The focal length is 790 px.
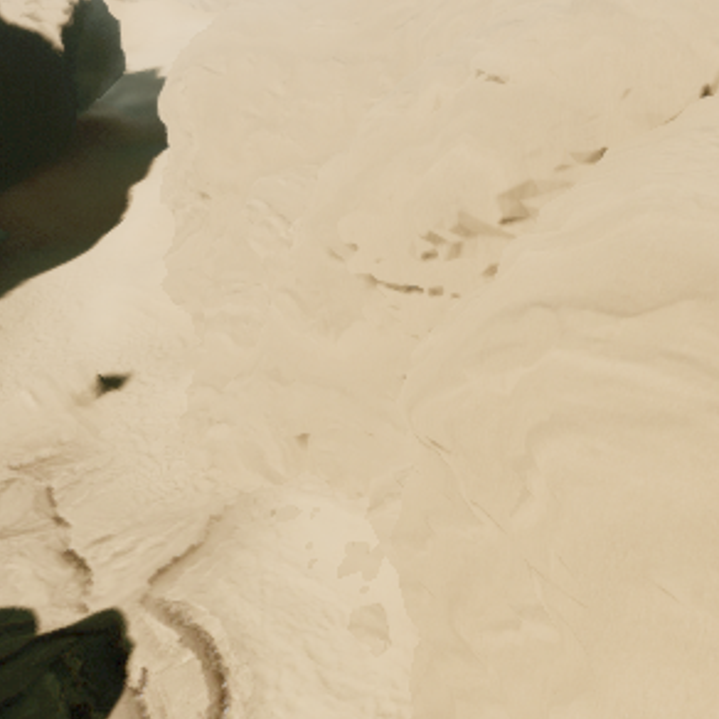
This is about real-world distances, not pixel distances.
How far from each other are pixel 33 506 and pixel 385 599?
37.2 feet

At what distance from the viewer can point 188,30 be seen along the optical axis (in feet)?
245

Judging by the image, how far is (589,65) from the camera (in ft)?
48.4

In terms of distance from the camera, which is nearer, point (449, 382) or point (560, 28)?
point (449, 382)

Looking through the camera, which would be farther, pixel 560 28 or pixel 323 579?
pixel 323 579

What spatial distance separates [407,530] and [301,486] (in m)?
7.19

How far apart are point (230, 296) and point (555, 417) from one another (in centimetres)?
2010

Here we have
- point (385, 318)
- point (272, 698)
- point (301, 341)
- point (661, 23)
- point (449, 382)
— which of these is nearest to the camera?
point (449, 382)

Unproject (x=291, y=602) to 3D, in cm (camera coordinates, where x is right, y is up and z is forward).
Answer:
(-141, -544, 1925)

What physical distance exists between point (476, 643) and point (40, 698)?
1002 cm

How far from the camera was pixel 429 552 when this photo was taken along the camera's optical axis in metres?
14.6

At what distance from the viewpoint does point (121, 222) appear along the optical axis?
4289 cm

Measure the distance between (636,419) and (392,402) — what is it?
1210cm

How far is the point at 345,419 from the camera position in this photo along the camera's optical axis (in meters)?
21.5

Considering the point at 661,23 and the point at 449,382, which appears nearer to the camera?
the point at 449,382

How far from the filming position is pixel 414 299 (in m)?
19.5

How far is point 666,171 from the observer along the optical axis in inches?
452

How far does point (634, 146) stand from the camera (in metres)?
13.6

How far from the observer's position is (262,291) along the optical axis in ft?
89.3

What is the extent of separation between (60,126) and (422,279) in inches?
1430

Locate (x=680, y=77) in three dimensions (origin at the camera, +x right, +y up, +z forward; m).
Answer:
(6.25, 5.49, 14.14)

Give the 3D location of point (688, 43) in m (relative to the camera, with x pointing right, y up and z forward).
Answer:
(6.34, 6.11, 13.94)

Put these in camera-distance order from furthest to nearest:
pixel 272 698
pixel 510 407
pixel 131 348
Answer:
pixel 131 348
pixel 272 698
pixel 510 407
